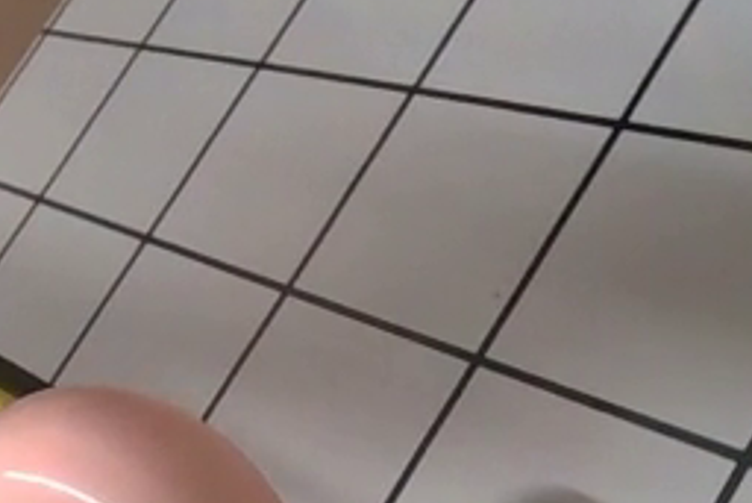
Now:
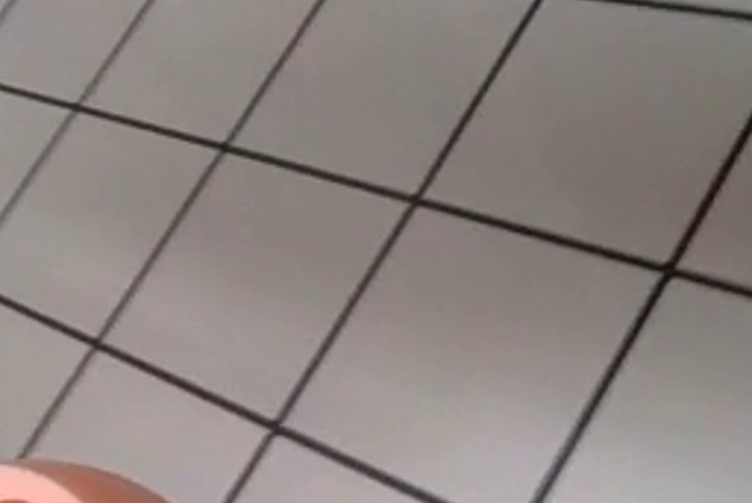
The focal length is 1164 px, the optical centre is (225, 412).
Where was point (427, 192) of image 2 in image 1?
[632, 116]
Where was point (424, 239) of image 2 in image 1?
[627, 167]
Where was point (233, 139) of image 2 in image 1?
[422, 82]
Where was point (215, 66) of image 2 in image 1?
[402, 12]
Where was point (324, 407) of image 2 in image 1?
[527, 339]
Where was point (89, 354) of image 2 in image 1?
[281, 299]
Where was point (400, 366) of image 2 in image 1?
[611, 291]
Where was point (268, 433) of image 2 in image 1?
[470, 365]
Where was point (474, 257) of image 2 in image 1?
[688, 176]
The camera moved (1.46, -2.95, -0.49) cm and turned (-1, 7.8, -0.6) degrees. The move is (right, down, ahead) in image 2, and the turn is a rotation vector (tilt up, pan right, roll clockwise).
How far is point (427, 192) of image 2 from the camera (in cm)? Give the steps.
In image 1: (632, 116)
Lens distortion: small
With the camera's turn undone = (632, 116) rotated by (1, -7.8, 0.6) degrees = (466, 109)
Shift in y = 109 − 192 = -83 px
Pixels from centre = 109 − 412 = -303 px
Depth = (focal length × move down − pixels from centre × move ahead) ÷ shift = (1164 × (-2.95) − (-303) × (-0.49)) ÷ (-83) = (-3433.8 − 148.47) ÷ (-83) = -3582.27 ÷ (-83) = 43.2 cm
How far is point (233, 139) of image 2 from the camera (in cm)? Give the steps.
In image 1: (422, 82)
Lens distortion: small
With the camera's turn undone = (422, 82) rotated by (1, -7.8, 0.6) degrees = (266, 66)
Shift in y = 66 − 139 = -73 px
Pixels from centre = 66 − 412 = -346 px
Depth = (focal length × move down − pixels from centre × move ahead) ÷ shift = (1164 × (-2.95) − (-346) × (-0.49)) ÷ (-73) = (-3433.8 − 169.54) ÷ (-73) = -3603.34 ÷ (-73) = 49.4 cm
